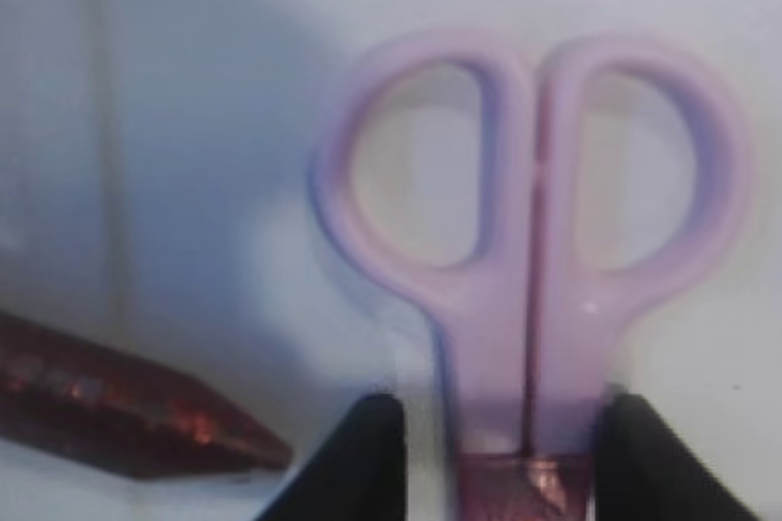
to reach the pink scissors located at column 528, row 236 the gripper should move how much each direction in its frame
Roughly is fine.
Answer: Right by 0.00m, up by 0.03m, back by 0.01m
